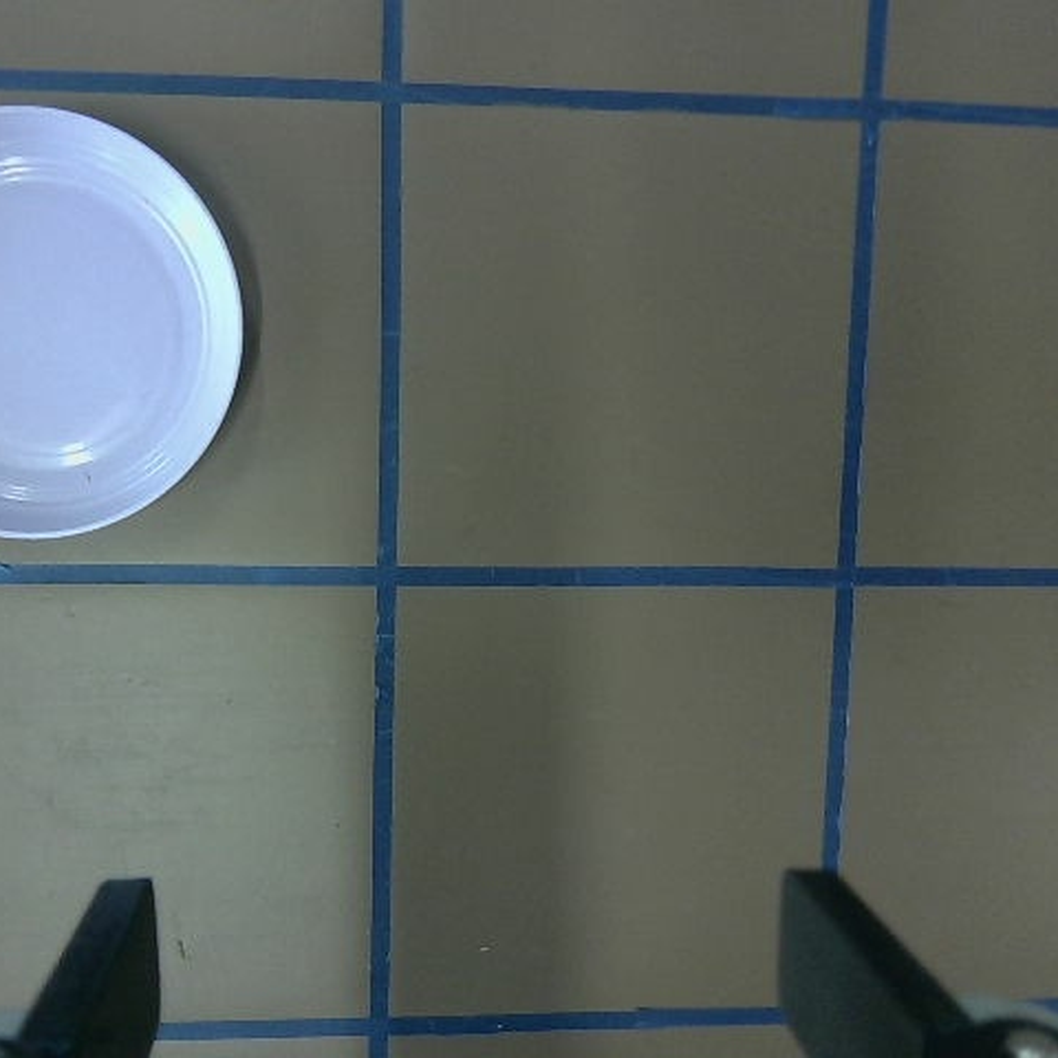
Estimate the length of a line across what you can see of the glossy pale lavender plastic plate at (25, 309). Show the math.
Physical size ≈ 19.8 cm
Edge pixels: (25, 106), (25, 536)
Size in pixels = 536 − 106 = 430 px
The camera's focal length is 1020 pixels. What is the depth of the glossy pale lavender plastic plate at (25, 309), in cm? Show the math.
Depth = focal length × physical size / size in pixels = 1020 × 19.8 / 430 = 47.0 cm
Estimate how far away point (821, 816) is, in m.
0.540
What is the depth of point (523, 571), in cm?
52.1
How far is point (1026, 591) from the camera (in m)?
0.538
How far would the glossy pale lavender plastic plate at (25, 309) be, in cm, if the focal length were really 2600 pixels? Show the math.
Depth = focal length × physical size / size in pixels = 2600 × 19.8 / 430 = 119.7 cm
